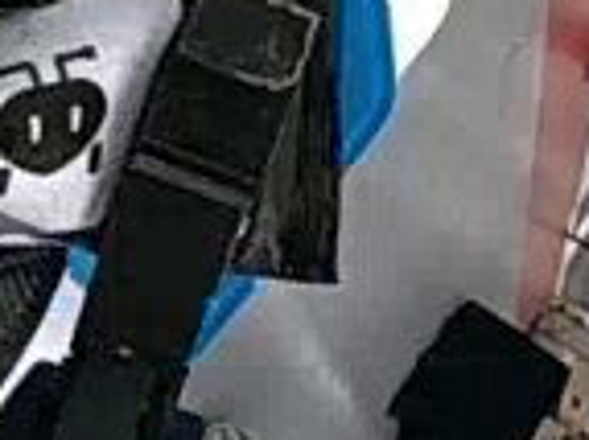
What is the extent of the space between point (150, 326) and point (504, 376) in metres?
5.185

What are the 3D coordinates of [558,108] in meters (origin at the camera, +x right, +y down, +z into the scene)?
(1.442, -0.609, 4.759)

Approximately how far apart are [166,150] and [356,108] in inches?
16.23

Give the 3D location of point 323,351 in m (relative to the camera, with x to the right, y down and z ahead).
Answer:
(0.122, 0.523, 3.665)

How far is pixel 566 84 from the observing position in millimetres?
4663

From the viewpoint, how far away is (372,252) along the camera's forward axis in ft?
11.507

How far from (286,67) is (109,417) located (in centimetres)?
8.3

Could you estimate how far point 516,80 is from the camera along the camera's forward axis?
3901 mm

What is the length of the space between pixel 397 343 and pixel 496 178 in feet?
3.163

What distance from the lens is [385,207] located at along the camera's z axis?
11.065 ft

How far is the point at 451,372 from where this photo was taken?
5.165 m

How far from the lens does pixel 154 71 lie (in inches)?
7.18

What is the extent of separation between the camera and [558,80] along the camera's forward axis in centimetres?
447.3

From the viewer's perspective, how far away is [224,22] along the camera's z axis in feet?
0.579

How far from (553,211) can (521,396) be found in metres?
1.438

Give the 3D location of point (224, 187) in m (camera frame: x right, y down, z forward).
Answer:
(-0.014, -0.007, 0.181)

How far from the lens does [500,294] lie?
19.158 ft
